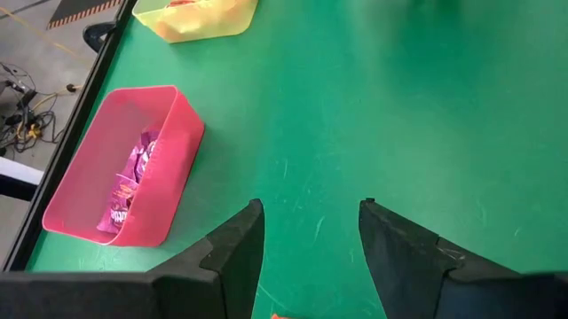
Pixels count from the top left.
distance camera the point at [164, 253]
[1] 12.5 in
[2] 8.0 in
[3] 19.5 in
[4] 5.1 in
[1] 12.5 in
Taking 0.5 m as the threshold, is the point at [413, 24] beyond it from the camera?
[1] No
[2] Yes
[1] No
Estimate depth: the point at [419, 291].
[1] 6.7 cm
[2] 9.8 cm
[1] 6.7 cm
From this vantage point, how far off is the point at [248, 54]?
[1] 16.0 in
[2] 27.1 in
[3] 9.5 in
[1] 16.0 in
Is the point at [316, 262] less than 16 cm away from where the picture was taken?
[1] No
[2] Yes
[1] No
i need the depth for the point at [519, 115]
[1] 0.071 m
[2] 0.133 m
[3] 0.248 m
[3] 0.248 m
